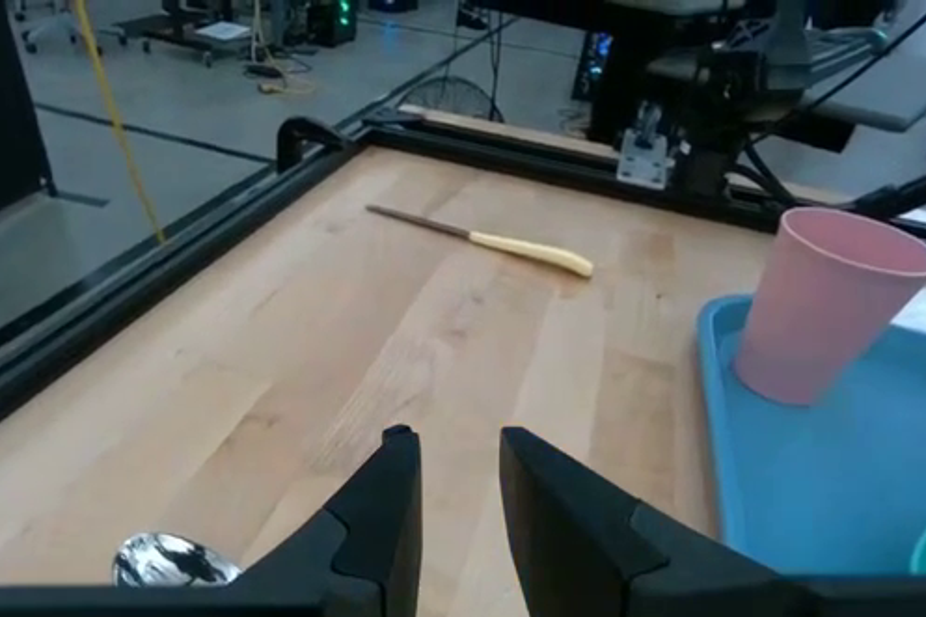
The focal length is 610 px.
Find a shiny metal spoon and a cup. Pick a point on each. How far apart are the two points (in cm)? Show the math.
Shiny metal spoon: at (161, 560), depth ≈ 24.0 cm
Cup: at (848, 269), depth ≈ 32.0 cm
Gap across the image ≈ 35.9 cm
Depth gap = 32.0 - 24.0 = 8.0 cm
Distance = √(gap across the image² + depth gap²) = √(35.9² + 8.0²) = 36.8 cm
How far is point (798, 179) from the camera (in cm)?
84.7
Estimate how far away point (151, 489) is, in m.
0.299
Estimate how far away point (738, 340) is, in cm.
41.1
